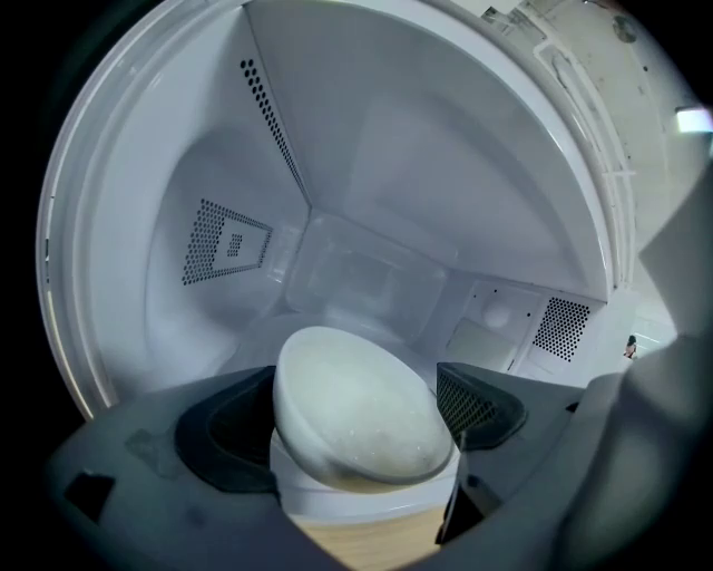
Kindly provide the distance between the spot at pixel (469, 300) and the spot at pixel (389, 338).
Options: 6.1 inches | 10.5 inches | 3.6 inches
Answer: 6.1 inches
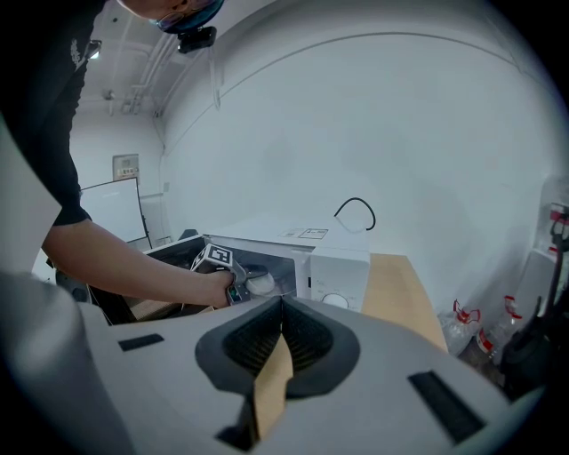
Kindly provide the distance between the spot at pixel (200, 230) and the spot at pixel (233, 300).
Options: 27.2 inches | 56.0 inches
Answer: 56.0 inches
